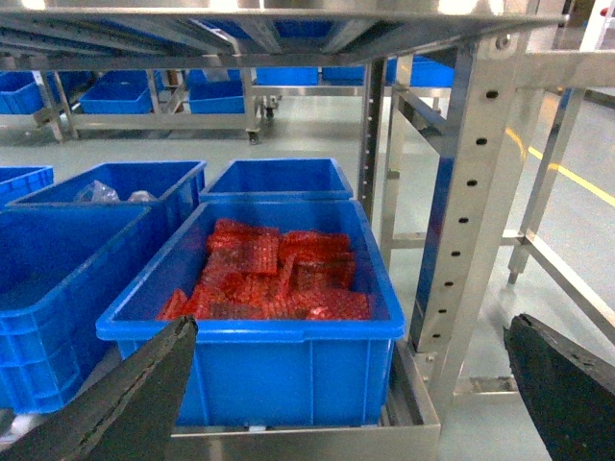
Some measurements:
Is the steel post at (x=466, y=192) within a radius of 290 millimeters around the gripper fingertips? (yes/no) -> No.
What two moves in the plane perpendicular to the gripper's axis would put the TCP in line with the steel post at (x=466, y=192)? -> Right 163 millimeters, down 109 millimeters.
